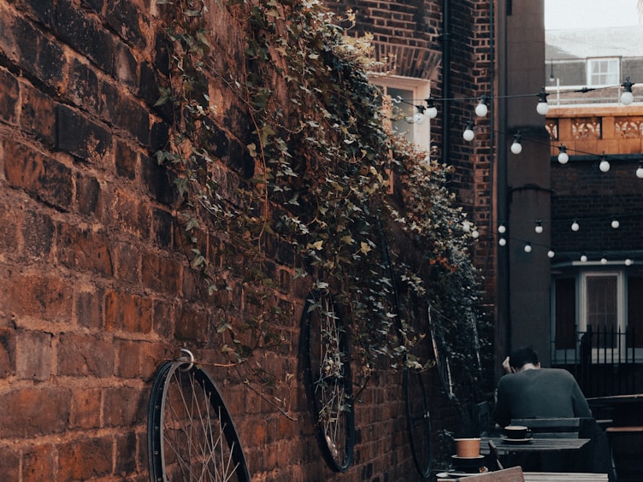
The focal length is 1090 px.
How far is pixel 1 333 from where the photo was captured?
2.40 meters

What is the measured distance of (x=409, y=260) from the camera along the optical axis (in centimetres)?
939

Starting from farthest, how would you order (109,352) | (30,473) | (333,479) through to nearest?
1. (333,479)
2. (109,352)
3. (30,473)

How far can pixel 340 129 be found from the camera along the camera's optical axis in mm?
6136

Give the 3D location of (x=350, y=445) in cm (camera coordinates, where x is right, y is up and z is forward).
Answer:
(18, -123, 651)

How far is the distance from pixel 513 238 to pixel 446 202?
419 cm

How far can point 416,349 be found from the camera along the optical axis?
9.88m

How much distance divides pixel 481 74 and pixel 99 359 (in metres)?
12.3

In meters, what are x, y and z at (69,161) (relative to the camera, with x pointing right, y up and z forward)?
(-0.64, 0.20, 2.80)

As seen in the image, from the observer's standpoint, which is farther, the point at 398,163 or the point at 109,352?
the point at 398,163

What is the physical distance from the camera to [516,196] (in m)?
15.1

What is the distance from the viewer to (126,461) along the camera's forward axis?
314cm

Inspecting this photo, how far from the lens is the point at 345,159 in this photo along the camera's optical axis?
608 centimetres

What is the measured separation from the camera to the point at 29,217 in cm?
255

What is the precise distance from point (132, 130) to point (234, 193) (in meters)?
1.14

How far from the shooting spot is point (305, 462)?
216 inches

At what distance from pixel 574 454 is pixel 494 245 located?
648 cm

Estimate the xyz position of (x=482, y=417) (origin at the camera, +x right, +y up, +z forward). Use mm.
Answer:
(1632, -1788, 11001)

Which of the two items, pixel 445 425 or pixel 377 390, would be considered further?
pixel 445 425

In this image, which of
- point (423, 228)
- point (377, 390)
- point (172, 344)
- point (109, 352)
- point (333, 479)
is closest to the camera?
point (109, 352)

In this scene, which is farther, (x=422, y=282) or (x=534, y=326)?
(x=534, y=326)

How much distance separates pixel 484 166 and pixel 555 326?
834 centimetres

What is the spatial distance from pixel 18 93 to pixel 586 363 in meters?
18.9
